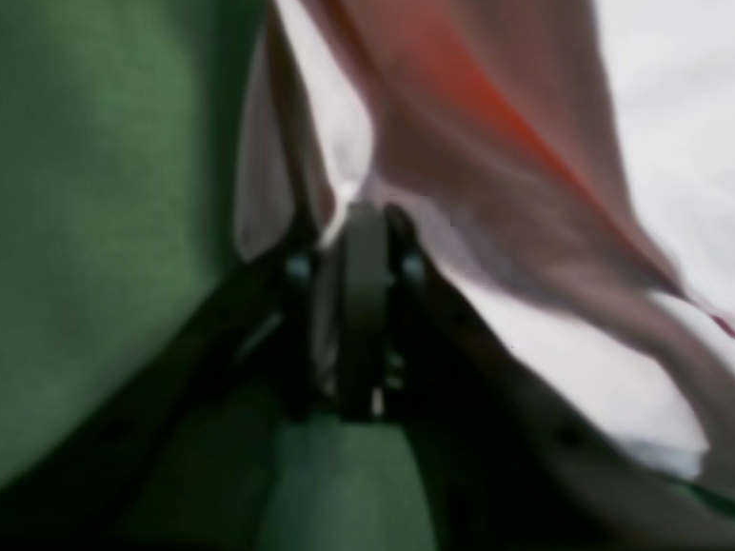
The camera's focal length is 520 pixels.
distance from the spot at column 146, row 243 to the spot at column 143, row 218 (cm) ... 0.5
the spot at column 43, row 167 observed depth (cm) ... 9.3
more distant: the spot at column 470, row 229 or the spot at column 143, row 218 ... spot at column 470, row 229
